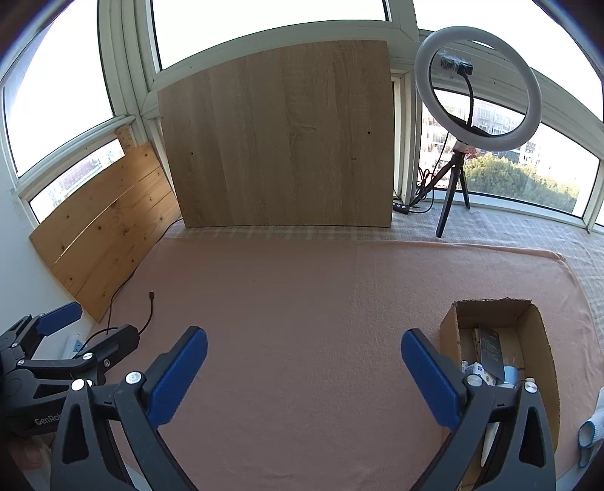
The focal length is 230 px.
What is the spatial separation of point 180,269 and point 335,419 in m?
0.442

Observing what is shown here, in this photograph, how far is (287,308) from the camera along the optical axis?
377 millimetres

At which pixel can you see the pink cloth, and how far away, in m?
(302, 294), 0.393 m

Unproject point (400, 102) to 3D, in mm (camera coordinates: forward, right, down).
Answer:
(398, 218, -355)

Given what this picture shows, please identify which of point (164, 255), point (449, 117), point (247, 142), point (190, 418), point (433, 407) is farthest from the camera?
point (164, 255)

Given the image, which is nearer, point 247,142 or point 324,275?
point 324,275

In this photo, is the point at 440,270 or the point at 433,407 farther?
the point at 440,270

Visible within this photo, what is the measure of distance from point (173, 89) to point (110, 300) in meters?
0.546

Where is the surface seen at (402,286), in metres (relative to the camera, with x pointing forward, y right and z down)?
(0.373, 0.172, 0.042)

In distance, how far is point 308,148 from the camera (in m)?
0.436

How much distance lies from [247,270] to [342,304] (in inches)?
7.82

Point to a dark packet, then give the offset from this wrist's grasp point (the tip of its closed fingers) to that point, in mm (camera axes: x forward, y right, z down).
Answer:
(491, 347), offset (104, 267, 86)

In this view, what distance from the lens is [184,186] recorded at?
1.779 ft

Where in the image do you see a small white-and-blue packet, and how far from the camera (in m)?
[476,368], 0.206 m

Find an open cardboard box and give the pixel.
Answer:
(449,332)

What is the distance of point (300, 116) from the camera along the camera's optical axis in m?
0.400

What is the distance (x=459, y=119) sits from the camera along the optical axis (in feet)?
1.054

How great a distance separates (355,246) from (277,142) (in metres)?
0.272

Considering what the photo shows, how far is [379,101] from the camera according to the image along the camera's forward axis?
0.350 m

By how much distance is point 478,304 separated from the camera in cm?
25.8

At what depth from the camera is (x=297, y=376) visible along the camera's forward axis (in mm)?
290
